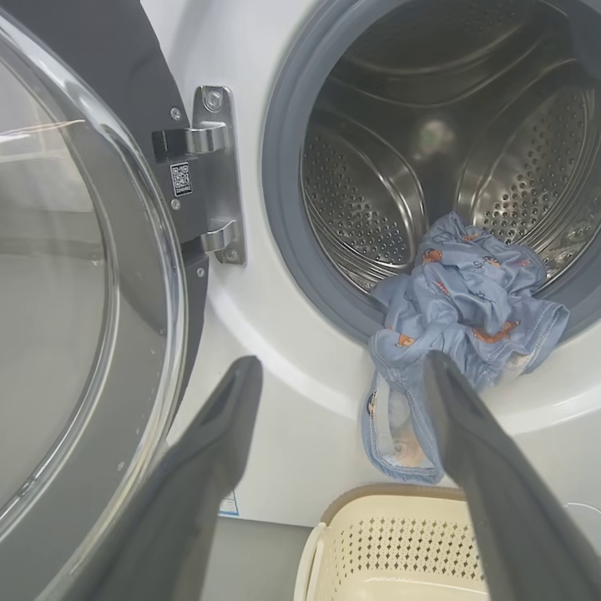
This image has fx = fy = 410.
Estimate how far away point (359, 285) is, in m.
0.462
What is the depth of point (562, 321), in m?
0.370
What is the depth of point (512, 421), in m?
0.430
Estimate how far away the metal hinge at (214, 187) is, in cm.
32.7
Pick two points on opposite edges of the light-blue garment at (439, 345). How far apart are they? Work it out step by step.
Real size ≈ 26.1 cm
Opposite edges: (362, 435), (525, 247)
Apparent size = √((525 - 362)² + (435 - 247)²) = 249 px
